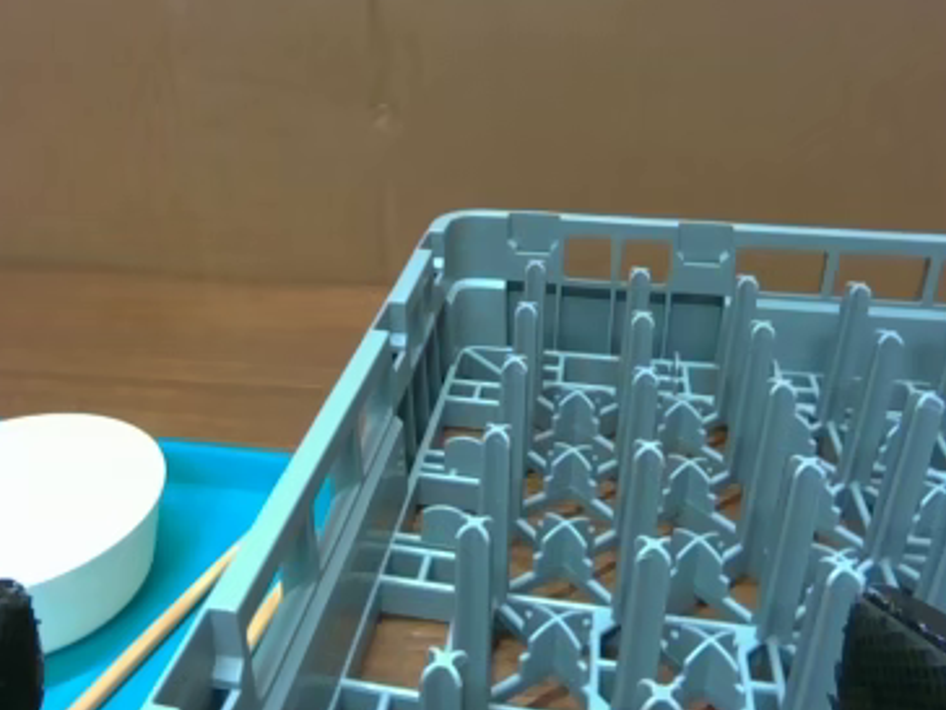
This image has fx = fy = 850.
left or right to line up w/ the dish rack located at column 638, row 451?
right
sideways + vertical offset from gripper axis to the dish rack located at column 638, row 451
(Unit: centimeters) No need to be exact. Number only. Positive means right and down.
[7, 9]
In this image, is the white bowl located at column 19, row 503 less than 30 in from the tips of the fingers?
Yes
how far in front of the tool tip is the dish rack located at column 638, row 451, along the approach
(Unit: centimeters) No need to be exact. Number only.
18
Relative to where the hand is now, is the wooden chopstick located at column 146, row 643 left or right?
left
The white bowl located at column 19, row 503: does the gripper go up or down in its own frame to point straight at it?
down
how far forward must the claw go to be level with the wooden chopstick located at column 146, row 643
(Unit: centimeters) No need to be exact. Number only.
17
